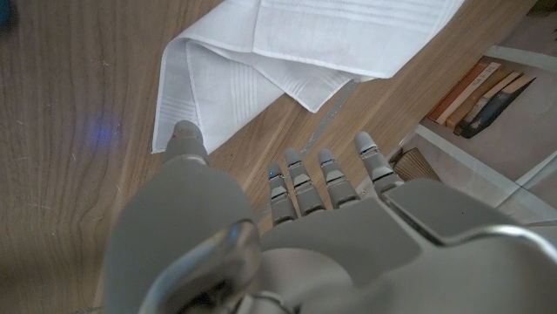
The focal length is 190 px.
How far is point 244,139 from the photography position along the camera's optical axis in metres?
0.282

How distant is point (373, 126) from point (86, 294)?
2.032 feet

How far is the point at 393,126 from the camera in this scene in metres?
0.417

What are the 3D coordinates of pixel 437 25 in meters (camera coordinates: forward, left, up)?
(0.163, -0.137, 0.105)

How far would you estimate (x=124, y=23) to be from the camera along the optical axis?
159mm

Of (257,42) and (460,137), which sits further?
(460,137)

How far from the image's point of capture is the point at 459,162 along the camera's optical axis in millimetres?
381

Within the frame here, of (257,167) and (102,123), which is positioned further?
(257,167)

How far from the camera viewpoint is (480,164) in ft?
1.173

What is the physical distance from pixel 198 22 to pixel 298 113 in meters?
0.164

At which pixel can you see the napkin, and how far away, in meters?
(287, 44), 0.165 meters

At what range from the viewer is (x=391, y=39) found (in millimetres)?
165

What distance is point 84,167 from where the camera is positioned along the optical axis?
0.711 feet

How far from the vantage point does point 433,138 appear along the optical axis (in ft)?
1.380

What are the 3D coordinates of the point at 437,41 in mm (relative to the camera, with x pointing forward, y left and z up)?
(311, -262, 178)

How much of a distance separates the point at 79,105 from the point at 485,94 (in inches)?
24.16

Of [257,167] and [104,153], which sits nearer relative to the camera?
[104,153]

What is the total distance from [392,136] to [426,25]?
318mm
